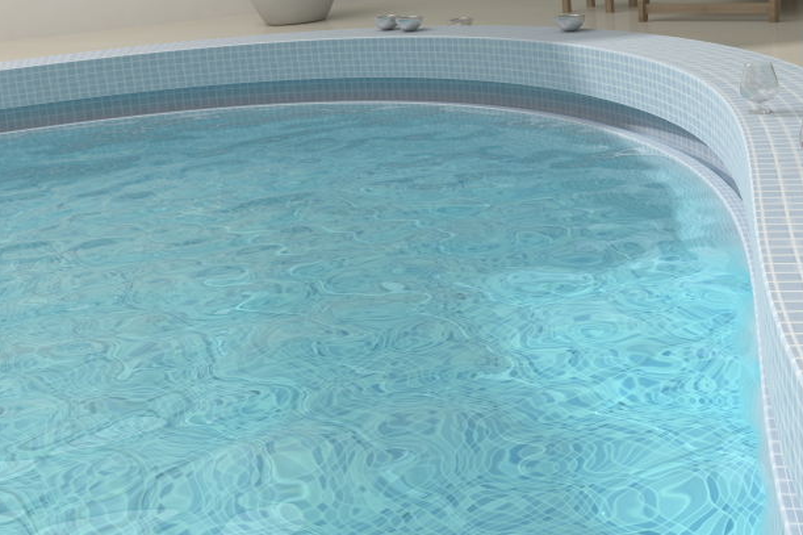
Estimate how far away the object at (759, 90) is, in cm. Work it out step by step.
Endpoints: (758, 61), (759, 113)
Real size ≈ 14.4 cm
Apparent size = sqrt((759 - 758)^2 + (113 - 61)^2) = 52 px
Focal length ≈ 1170 px
Distance = focal length * real size / apparent size = 1170 * 14.4 / 52 = 324.0 cm
